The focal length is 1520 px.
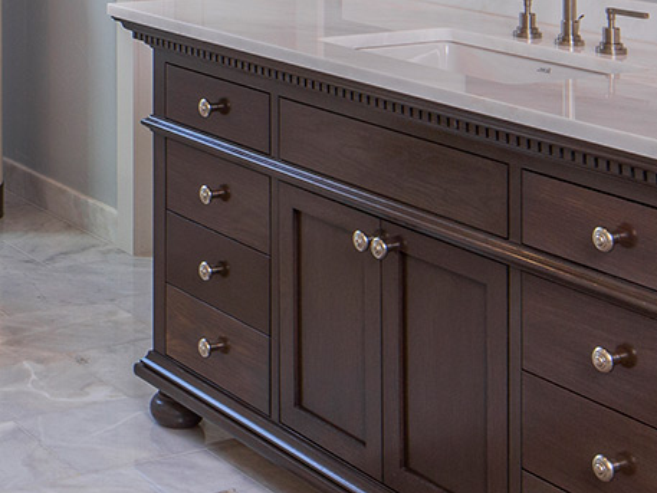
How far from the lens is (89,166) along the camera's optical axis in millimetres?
4753

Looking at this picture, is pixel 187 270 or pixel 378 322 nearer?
pixel 378 322

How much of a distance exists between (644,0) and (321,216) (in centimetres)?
66

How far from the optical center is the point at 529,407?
2.09m

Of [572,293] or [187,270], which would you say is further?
[187,270]

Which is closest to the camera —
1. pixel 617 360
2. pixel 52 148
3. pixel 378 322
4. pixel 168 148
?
pixel 617 360

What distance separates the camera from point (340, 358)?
254cm

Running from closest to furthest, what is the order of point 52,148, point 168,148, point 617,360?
point 617,360, point 168,148, point 52,148

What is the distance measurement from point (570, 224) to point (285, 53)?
703 mm

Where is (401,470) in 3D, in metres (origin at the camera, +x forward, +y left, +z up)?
(2.40, -0.12, -0.36)

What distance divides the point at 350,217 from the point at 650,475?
0.76 m

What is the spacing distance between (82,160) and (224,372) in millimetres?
2042

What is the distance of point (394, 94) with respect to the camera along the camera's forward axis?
7.32ft

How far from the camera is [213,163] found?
285 cm

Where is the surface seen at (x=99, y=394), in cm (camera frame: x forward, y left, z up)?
(336, 50, -32)

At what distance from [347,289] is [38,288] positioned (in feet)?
6.16

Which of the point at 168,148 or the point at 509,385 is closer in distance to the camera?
the point at 509,385

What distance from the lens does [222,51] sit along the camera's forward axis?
271 cm

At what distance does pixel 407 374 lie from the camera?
93.2 inches

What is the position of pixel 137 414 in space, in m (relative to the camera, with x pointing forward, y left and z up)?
(3.24, 0.40, -0.35)

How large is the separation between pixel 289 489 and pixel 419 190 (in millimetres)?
799

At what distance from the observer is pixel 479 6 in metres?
2.93

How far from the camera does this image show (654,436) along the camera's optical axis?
185 cm
